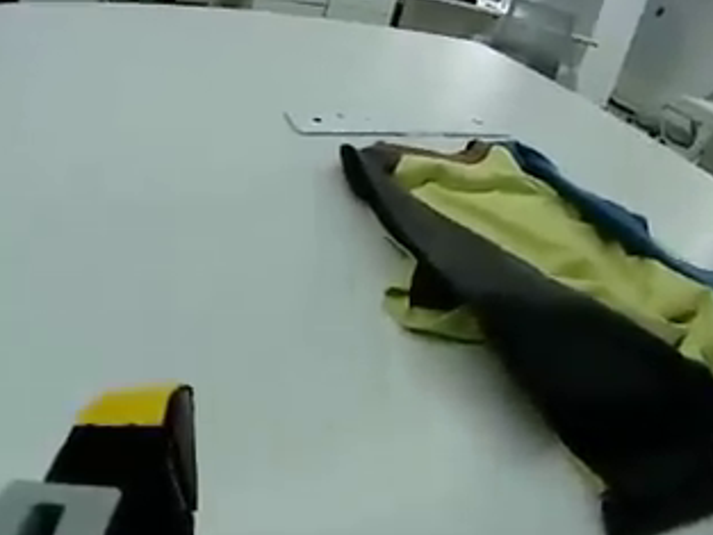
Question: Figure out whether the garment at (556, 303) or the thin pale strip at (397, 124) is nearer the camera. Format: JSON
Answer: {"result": "garment"}

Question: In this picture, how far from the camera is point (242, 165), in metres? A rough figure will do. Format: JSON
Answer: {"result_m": 0.39}

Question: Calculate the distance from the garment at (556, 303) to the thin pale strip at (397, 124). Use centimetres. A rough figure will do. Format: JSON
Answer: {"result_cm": 35}

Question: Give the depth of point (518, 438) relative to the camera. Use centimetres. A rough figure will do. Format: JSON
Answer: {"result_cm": 22}

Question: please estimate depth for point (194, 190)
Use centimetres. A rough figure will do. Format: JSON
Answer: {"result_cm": 35}

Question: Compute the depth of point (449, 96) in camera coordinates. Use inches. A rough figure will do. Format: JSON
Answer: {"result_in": 26}

